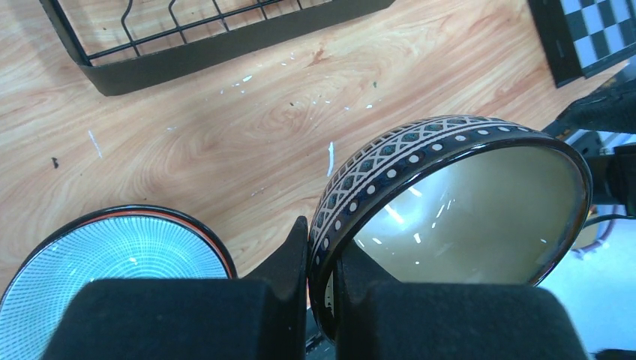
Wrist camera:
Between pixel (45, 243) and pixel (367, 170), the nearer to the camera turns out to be pixel (367, 170).
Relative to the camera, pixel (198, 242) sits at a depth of 194 mm.
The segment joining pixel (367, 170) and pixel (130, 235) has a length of 155 mm.
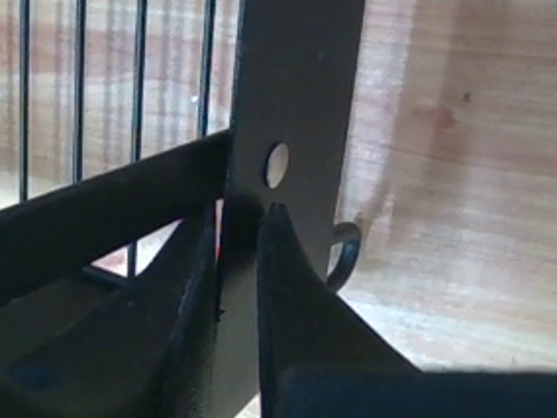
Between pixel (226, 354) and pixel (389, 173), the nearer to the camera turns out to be pixel (226, 354).
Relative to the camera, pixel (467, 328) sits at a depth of 202 mm.
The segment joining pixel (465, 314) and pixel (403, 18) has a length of 70 mm.
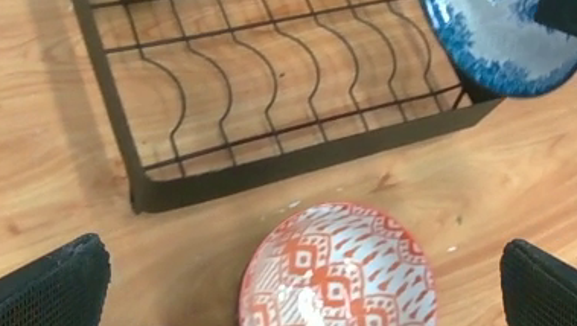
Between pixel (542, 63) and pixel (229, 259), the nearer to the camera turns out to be pixel (542, 63).
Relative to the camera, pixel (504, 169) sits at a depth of 538 mm.
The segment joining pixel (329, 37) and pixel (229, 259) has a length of 209 mm.
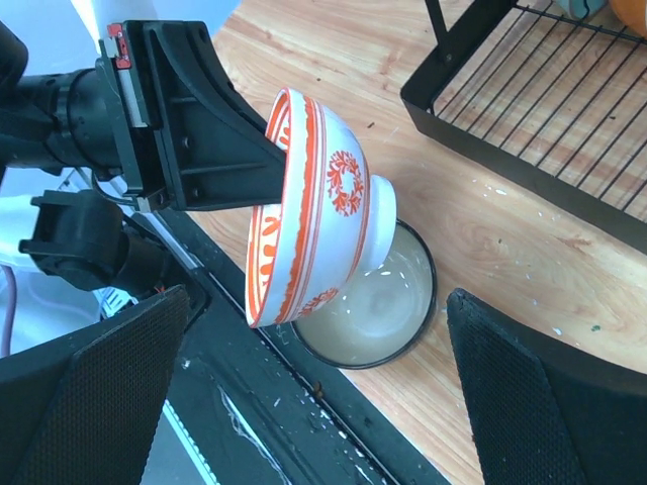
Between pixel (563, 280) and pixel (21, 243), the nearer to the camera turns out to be pixel (563, 280).
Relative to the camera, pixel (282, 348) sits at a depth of 442 mm.
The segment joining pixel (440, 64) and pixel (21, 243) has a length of 418 mm.
